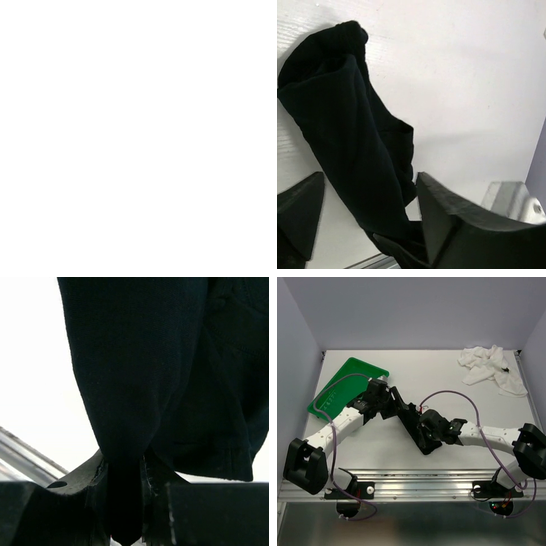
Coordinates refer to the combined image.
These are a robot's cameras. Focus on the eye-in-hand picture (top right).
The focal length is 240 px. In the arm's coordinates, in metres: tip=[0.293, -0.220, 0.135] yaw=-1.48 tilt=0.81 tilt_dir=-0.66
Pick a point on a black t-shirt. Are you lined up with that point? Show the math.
Black t-shirt: at (347, 140)
Going straight down, the gripper lands at: (315, 141)
Offset right in the picture ≈ 0.023 m
Offset up in the picture ≈ 0.002 m
Picture right, in the arm's axes = (cos(yaw), sin(yaw)) = (cos(-1.48), sin(-1.48)) = (0.091, -0.996)
Picture up, in the arm's axes = (-sin(yaw), cos(yaw)) = (0.996, 0.091)
Move = offset right · picture right + offset up · picture up = 0.023 · (0.091, -0.996) + 0.002 · (0.996, 0.091) = (0.004, -0.023) m
Goal = tip + move = (0.293, -0.220) + (0.004, -0.023) = (0.297, -0.243) m
Length of the move = √(0.004² + (-0.023)²) = 0.023 m
Lined up (within 0.02 m)? 0.023 ≥ 0.02, so no
